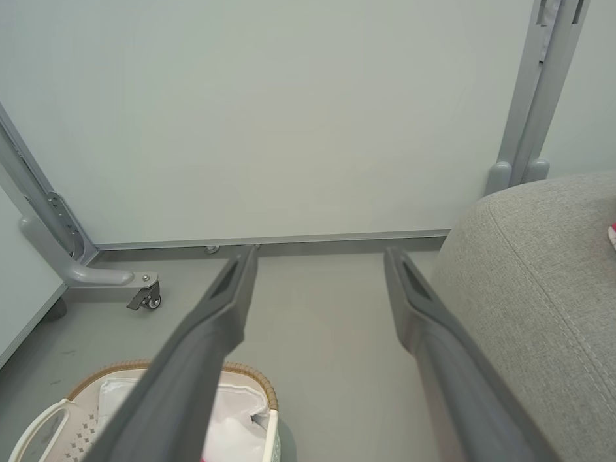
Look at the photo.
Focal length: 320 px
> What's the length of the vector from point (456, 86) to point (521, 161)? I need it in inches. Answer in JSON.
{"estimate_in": 8}
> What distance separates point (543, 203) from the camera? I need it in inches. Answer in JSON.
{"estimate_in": 13}
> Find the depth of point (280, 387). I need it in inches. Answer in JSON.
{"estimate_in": 22}
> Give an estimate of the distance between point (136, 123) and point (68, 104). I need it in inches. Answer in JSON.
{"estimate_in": 5}
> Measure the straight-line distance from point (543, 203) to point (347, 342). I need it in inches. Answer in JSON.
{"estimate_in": 16}
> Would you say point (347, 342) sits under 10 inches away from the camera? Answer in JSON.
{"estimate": false}
